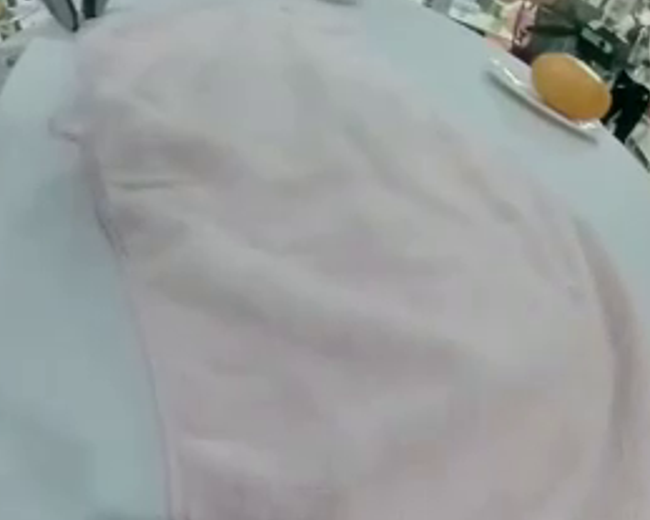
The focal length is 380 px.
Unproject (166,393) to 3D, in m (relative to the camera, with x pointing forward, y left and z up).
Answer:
(0.112, 0.052, -0.043)

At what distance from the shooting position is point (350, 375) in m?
0.135

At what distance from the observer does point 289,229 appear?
0.179 meters

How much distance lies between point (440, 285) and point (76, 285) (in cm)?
15.8

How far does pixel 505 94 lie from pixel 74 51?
0.438 m

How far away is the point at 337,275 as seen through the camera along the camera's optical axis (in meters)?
0.167

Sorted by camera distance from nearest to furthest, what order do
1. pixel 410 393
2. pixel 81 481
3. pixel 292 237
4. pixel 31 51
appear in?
1. pixel 81 481
2. pixel 410 393
3. pixel 292 237
4. pixel 31 51

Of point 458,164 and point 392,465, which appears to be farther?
point 458,164

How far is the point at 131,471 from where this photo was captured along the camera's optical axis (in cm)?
9.1

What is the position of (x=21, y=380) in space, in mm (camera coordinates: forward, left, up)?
(100, 106, -37)

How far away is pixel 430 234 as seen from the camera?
7.91 inches

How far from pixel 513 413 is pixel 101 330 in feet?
0.540

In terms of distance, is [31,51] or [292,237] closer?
[292,237]

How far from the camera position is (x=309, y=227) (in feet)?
0.601

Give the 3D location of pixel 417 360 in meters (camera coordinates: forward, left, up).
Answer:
(0.147, -0.037, -0.037)

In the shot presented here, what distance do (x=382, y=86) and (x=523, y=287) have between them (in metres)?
0.211

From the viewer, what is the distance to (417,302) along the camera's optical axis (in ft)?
0.550

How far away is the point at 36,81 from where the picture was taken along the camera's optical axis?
26.7cm

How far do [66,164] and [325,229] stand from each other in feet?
0.484

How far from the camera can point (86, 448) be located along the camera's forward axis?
9.2cm

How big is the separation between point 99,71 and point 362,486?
350 mm

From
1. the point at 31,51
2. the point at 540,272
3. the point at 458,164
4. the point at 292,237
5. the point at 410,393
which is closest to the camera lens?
the point at 410,393

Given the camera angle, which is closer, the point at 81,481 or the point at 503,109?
the point at 81,481
